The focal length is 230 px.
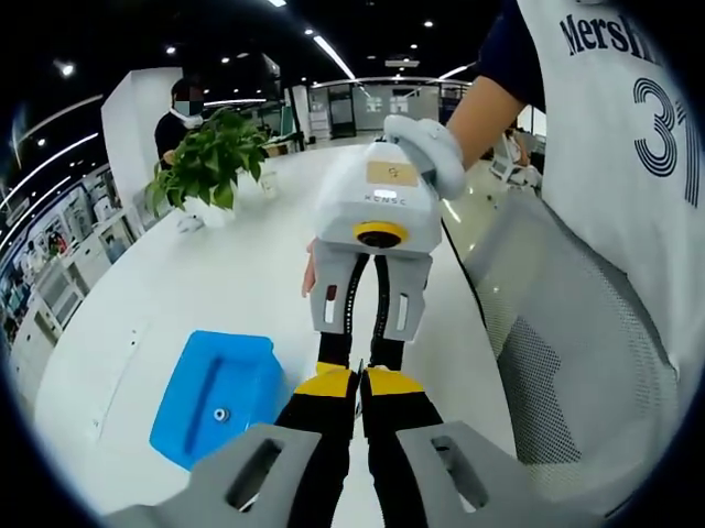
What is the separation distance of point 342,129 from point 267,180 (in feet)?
19.80

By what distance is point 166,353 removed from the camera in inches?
10.33

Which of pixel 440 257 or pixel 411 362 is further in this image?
pixel 440 257

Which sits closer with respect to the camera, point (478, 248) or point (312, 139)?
point (478, 248)

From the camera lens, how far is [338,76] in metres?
4.68

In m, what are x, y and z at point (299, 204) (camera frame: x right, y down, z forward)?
(-0.174, -0.190, 0.677)

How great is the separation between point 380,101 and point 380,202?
6636 millimetres

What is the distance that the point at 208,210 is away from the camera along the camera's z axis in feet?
1.92

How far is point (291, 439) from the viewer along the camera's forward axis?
0.166 ft

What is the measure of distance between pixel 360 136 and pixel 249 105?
312.8 cm

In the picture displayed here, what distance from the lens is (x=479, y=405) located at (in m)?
0.19

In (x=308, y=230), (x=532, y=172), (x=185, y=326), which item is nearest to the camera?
(x=185, y=326)

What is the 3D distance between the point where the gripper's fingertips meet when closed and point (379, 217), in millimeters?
82

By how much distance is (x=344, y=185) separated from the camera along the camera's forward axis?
107mm

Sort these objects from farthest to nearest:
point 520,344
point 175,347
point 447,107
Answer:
point 447,107 > point 175,347 > point 520,344

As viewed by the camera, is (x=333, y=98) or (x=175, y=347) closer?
(x=175, y=347)

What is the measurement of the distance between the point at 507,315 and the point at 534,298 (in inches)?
1.99

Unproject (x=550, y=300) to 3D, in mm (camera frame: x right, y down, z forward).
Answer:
(243, 43, 215)

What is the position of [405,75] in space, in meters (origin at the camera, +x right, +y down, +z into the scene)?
(1.297, -5.017, 4.483)

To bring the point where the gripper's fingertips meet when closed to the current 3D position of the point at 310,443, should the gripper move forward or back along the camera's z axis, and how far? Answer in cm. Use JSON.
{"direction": "back", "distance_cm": 6.6}

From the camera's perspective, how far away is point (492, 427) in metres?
0.16

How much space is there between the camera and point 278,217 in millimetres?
616

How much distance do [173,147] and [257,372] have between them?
149.1 centimetres

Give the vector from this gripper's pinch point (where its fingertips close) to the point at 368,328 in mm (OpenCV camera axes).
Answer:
(12, 22, 179)

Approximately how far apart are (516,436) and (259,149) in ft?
2.61

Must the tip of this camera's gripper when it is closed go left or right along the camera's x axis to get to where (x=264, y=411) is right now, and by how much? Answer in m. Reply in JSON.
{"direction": "left", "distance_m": 0.096}

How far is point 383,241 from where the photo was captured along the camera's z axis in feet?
0.41
